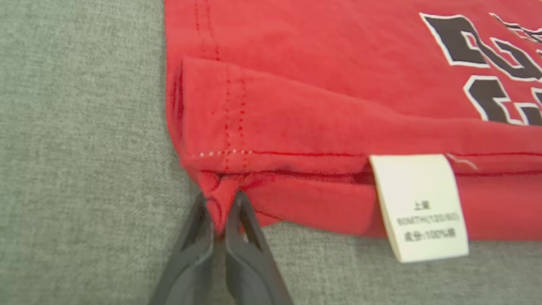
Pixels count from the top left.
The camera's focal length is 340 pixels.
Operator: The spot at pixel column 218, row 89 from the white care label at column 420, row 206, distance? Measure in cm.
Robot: ~6.7 centimetres.
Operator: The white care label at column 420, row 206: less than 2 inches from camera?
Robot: No.
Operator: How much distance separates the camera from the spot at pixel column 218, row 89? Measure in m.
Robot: ~0.096 metres.
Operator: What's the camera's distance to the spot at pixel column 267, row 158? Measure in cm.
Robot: ~9.5 centimetres.
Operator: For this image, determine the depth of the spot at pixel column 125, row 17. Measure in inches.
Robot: ~4.5 inches.
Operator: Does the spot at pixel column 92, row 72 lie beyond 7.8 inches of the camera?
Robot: No.
